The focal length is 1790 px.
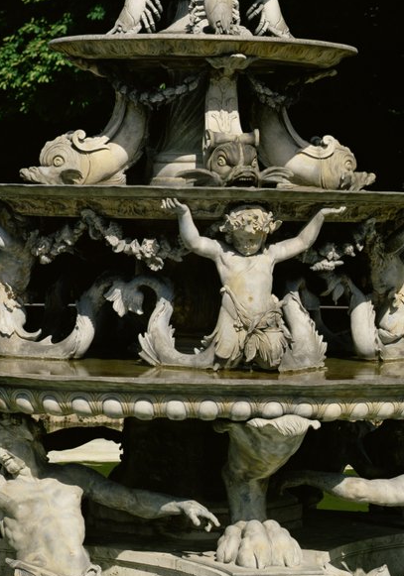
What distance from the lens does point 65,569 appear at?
10573 mm

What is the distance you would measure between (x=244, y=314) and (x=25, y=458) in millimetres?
1620

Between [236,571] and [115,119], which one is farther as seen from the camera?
[115,119]

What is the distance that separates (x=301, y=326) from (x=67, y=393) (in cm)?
182

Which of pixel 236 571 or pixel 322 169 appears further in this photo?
pixel 322 169

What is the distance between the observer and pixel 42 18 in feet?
97.0

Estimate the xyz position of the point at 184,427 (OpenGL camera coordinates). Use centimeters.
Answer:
(-12, -97, -1241)

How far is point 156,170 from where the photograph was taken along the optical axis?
43.0 feet

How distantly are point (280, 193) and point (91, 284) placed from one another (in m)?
1.82

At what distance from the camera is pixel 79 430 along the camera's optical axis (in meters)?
13.4

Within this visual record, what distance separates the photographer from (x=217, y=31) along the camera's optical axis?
12.6 metres

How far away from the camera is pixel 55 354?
1201 centimetres

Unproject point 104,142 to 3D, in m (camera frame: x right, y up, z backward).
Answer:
(-0.69, 1.03, -12.63)

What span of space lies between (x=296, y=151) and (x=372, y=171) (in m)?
16.6

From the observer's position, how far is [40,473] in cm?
1102

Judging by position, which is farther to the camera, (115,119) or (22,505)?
(115,119)

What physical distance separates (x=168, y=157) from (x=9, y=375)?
2852mm

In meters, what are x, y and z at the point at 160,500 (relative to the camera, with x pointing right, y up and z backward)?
(-0.26, -1.31, -11.07)

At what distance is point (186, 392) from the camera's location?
10436mm

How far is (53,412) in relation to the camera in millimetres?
10640

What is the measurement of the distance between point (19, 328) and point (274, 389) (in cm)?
244
